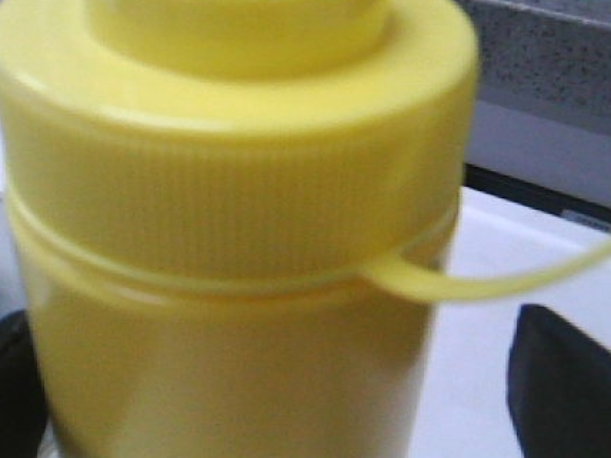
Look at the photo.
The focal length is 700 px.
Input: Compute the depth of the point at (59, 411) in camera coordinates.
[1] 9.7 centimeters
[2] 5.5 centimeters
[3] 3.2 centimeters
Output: 1
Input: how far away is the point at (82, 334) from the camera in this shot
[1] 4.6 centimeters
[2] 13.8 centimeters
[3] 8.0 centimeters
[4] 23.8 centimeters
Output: 3
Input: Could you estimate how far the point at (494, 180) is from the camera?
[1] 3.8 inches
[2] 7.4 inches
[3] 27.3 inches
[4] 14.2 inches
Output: 4
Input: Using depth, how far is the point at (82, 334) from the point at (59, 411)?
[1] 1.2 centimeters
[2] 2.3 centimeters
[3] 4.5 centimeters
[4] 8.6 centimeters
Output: 2
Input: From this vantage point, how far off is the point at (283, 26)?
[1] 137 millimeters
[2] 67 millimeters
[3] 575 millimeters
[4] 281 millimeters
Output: 2
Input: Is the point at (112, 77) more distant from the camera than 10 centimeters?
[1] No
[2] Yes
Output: 1
